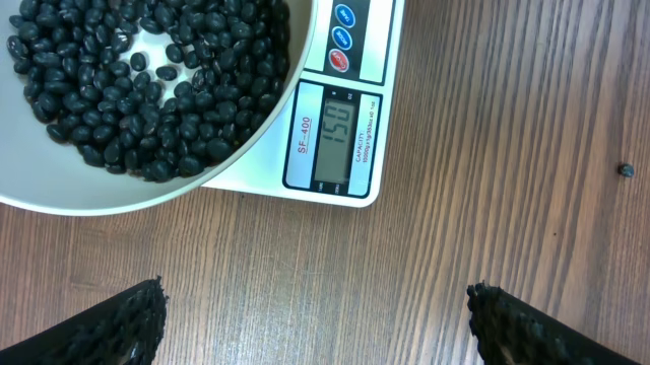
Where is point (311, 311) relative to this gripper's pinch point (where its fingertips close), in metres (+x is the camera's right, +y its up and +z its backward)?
(-0.009, -0.052, -0.125)

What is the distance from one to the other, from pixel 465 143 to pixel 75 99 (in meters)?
0.231

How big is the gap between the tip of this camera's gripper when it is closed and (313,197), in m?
0.112

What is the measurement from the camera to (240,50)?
17.3cm

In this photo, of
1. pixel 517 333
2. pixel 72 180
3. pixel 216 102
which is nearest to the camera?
pixel 517 333

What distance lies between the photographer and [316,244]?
8.69 inches

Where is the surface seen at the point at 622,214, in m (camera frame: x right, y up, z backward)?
(0.210, -0.022, -0.231)

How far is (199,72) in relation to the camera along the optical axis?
173 millimetres

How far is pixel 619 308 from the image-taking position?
23.2cm

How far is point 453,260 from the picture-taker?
0.739 ft

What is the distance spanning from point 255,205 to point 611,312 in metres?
0.262

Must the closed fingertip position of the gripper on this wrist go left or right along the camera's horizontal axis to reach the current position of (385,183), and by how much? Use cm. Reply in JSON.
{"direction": "right", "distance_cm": 4.0}

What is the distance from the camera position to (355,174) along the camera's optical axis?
207 mm

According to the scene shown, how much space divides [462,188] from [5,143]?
0.248 metres

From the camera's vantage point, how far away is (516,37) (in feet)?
0.744

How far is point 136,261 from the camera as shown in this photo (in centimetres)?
21.6

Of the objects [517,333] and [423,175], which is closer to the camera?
[517,333]

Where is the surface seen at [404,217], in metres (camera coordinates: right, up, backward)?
(0.053, -0.023, -0.223)

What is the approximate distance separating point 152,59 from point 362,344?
217 mm

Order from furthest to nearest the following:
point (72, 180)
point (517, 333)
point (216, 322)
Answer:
point (216, 322) > point (72, 180) > point (517, 333)

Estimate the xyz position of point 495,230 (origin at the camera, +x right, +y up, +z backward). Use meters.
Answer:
(0.116, -0.033, -0.227)

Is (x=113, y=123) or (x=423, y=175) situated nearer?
(x=113, y=123)

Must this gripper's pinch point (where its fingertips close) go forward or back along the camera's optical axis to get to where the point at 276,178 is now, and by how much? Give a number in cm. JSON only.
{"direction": "forward", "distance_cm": 10.5}

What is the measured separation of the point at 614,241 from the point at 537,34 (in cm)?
15.6

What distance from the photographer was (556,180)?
0.229 meters

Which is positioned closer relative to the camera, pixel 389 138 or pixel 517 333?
pixel 517 333

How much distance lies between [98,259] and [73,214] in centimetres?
12.4
